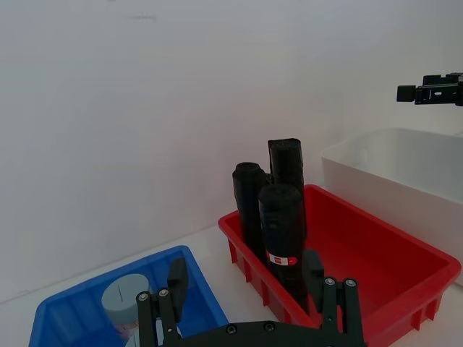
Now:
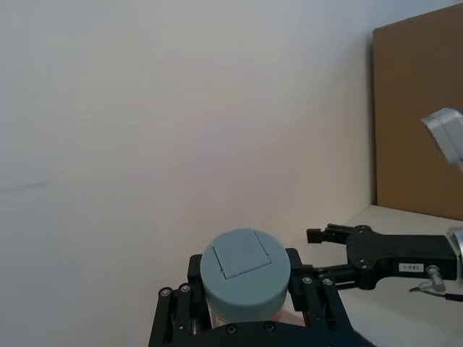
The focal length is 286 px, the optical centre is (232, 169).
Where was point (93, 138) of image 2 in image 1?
out of view
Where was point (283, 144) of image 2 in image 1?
[384, 27]
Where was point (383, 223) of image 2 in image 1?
out of view
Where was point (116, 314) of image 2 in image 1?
[202, 154]
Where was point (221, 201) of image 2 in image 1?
[307, 74]
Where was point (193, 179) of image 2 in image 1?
[283, 44]
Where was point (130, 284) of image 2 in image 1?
[216, 131]
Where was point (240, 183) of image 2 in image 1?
[329, 60]
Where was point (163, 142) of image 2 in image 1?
out of view
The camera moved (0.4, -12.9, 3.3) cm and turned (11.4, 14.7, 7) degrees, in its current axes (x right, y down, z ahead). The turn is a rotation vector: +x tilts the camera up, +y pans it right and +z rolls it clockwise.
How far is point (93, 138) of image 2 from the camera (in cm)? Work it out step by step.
Same point in image 1: out of view, so can't triangulate
Estimated depth ≈ 37.3 cm
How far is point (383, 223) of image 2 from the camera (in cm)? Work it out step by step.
Same point in image 1: out of view, so can't triangulate
Estimated depth ≈ 82.3 cm
